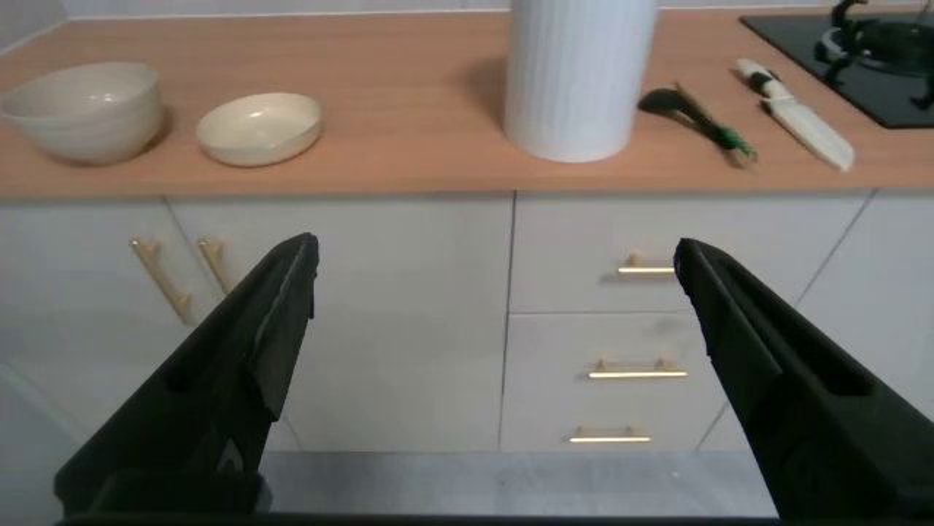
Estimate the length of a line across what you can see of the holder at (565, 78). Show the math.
Physical size ≈ 13.8 cm
Endpoints: (506, 75), (640, 83)
Size in the image = √((640 − 506)² + (83 − 75)²) = 134 px
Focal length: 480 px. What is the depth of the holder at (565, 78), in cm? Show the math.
Depth = focal length × physical size ÷ size in the image = 480 × 13.8 ÷ 134 = 49.4 cm
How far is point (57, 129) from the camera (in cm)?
45.2
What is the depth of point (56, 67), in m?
0.735
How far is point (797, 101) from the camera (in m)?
0.579
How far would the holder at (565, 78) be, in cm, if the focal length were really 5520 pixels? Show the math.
Depth = focal length × physical size ÷ size in the image = 5520 × 13.8 ÷ 134 = 568.5 cm
